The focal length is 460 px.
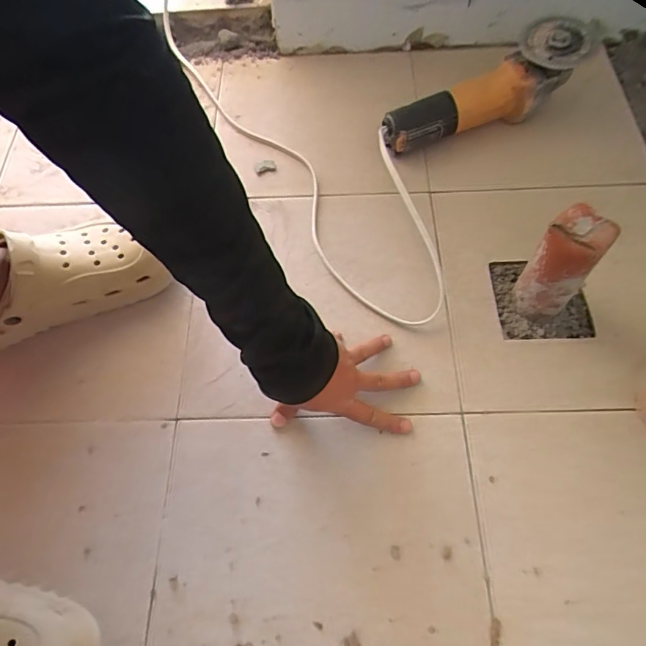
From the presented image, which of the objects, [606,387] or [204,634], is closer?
[204,634]

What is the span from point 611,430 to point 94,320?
57.4 cm

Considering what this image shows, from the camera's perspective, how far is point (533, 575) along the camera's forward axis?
1.324 ft

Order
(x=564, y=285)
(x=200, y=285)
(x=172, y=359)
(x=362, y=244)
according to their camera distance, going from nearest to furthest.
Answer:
(x=200, y=285) < (x=564, y=285) < (x=172, y=359) < (x=362, y=244)

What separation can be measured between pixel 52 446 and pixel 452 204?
542mm

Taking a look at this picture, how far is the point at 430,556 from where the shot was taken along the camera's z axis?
1.365 feet

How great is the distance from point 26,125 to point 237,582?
38.8 centimetres

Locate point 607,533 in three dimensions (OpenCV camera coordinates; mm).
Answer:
(258, 191, 415)

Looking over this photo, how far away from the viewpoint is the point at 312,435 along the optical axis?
0.472 meters

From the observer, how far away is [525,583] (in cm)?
40.2

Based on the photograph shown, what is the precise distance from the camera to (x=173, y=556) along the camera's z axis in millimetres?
424

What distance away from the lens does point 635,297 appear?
517mm

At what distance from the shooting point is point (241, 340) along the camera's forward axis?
355mm

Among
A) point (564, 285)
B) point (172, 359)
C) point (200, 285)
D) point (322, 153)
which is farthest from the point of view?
point (322, 153)

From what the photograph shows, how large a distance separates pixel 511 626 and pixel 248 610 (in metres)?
0.227

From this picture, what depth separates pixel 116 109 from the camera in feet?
0.849

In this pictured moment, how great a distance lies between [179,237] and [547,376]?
0.395 meters

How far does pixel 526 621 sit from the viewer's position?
38.8 cm

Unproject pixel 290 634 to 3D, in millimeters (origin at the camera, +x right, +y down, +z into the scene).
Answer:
(-28, 268, 393)

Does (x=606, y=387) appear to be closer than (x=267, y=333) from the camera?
No

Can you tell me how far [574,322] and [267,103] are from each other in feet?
1.703

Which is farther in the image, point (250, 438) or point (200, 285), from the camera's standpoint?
point (250, 438)

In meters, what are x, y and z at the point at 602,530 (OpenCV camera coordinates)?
(0.255, 0.190, 0.417)
